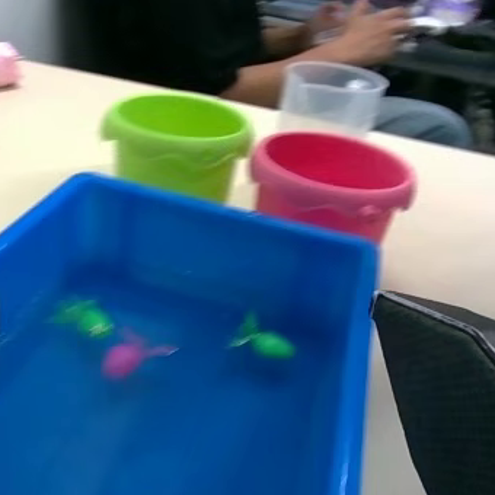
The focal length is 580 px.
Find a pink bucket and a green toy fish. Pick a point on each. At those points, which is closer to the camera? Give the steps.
Pink bucket: at (360, 175), depth ~ 44.6 cm
Green toy fish: at (272, 345), depth ~ 34.5 cm
Comparison: 34.5 < 44.6
Closer to the camera: green toy fish
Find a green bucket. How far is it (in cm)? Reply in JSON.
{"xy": [181, 144], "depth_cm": 40.6}
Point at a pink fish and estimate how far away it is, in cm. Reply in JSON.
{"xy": [123, 357], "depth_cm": 32.9}
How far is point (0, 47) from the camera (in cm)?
75.9
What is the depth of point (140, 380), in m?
0.31
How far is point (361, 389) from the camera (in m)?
0.23
